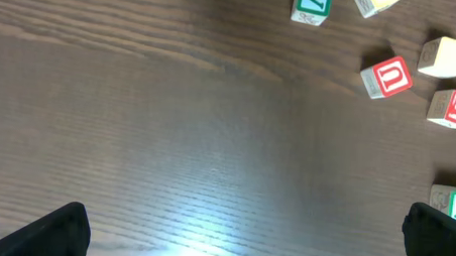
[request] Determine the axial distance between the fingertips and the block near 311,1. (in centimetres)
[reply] The block near 311,1: 23.9 centimetres.
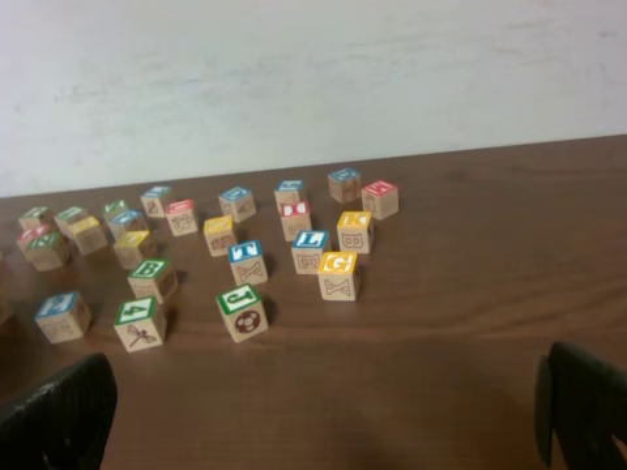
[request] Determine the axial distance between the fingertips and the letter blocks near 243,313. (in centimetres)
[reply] The letter blocks near 243,313: 20.1 centimetres.
